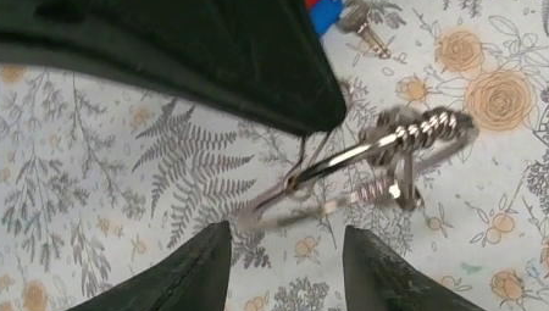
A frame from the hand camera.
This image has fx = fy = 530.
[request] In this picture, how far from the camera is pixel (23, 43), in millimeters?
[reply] It's 106 mm away.
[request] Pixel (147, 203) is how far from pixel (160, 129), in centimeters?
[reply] Straight line: 6.1 cm.
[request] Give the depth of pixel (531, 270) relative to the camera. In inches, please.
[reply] Its depth is about 12.3 in.
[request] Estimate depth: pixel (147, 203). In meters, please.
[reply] About 0.430 m from the camera.
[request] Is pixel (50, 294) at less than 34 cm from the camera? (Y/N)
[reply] N.
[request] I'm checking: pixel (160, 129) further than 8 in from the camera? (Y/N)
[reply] Y.
